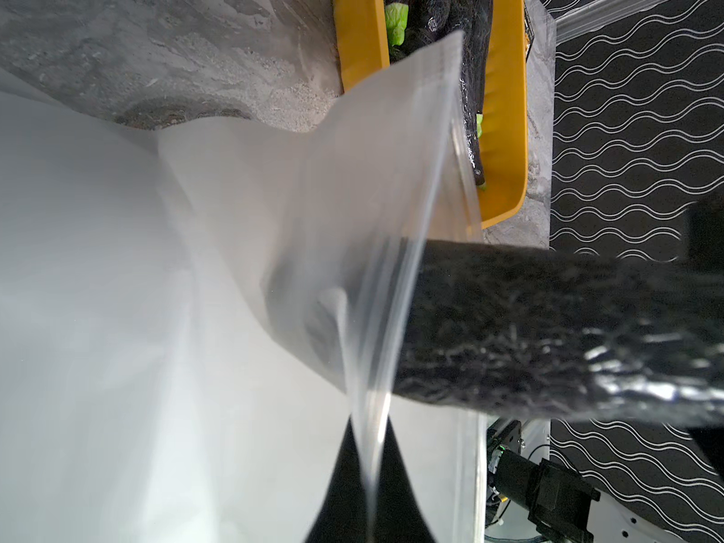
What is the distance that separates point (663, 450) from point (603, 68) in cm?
70.5

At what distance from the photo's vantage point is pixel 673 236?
53.2 centimetres

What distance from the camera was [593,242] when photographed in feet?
2.054

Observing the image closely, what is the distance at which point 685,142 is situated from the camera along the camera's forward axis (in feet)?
1.671

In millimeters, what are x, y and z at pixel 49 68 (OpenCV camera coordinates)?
(-154, -94, 150)

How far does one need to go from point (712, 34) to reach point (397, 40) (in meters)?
0.635

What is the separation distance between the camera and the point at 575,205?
0.645 m

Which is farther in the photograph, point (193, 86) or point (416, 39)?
point (416, 39)

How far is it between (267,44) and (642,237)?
0.710 metres

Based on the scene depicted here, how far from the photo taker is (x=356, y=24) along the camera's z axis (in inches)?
8.79

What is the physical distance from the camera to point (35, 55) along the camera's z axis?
14.7 centimetres

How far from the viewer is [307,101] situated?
0.791 feet

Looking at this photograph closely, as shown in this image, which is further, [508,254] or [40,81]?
[40,81]

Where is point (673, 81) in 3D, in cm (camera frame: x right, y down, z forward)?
(56.5, -32.3, 51.5)

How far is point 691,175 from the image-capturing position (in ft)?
1.665

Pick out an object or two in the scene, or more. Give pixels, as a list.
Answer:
- dark purple eggplant [554, 330]

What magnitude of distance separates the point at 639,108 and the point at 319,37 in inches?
25.94

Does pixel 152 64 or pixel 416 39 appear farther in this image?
pixel 416 39
